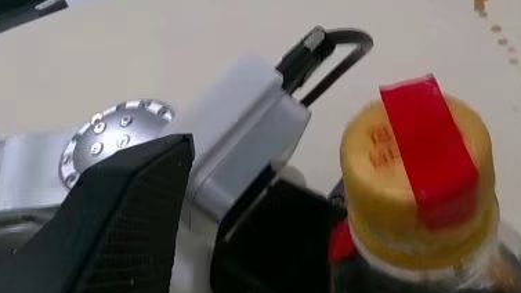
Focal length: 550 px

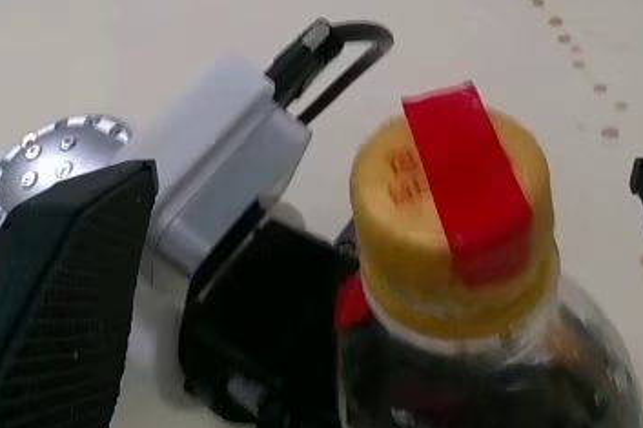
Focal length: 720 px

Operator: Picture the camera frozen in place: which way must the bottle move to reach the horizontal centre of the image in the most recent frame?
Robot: Left.
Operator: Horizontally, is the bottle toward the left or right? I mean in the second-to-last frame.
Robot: Right.
